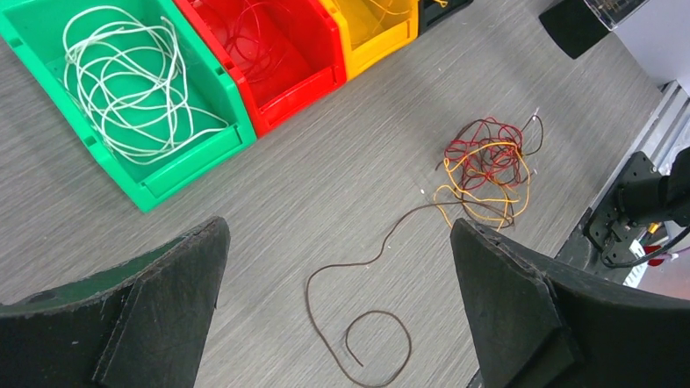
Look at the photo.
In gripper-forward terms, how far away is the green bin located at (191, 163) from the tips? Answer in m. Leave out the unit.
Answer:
0.144
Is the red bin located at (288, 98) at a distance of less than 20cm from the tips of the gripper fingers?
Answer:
No
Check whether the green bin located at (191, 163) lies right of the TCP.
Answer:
No
